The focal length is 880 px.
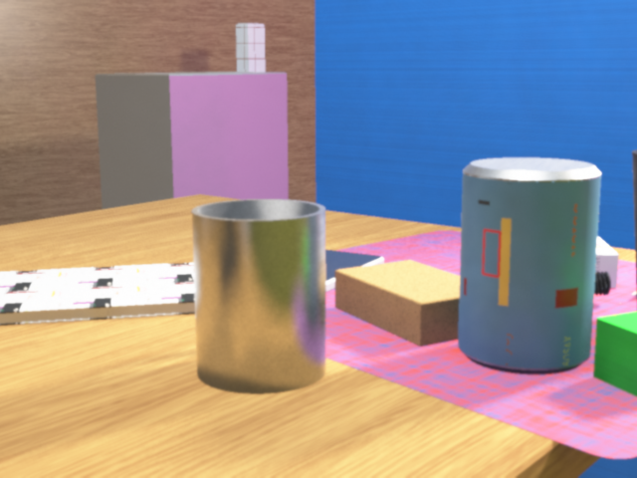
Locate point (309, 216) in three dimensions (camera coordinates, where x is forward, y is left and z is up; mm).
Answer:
(445, 5, 11)

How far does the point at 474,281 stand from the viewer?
1.581ft

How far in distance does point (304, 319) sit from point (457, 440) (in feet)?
0.336

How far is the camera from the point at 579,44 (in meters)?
1.047

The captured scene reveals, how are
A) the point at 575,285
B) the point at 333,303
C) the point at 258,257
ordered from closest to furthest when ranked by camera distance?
the point at 258,257 < the point at 575,285 < the point at 333,303

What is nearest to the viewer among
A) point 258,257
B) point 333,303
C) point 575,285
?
point 258,257

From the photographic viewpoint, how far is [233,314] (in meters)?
0.444

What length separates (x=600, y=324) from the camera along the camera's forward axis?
464 millimetres

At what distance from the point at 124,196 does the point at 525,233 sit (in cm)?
187.9

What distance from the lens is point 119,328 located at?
0.565 m

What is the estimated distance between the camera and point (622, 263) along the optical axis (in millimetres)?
738

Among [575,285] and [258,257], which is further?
[575,285]

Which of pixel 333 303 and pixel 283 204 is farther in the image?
pixel 333 303

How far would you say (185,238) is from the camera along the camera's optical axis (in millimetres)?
852

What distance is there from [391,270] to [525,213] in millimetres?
158

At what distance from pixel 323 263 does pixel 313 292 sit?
18 mm

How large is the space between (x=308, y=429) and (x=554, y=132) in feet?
2.522

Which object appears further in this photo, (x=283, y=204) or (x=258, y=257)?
(x=283, y=204)

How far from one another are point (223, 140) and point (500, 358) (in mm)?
1807

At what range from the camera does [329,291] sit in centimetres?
65.2

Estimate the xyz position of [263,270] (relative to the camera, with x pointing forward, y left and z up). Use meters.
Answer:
(0.438, 0.027, -0.016)

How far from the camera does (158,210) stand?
101.4cm

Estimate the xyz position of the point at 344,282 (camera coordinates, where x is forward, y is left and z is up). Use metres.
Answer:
(0.592, -0.018, -0.029)
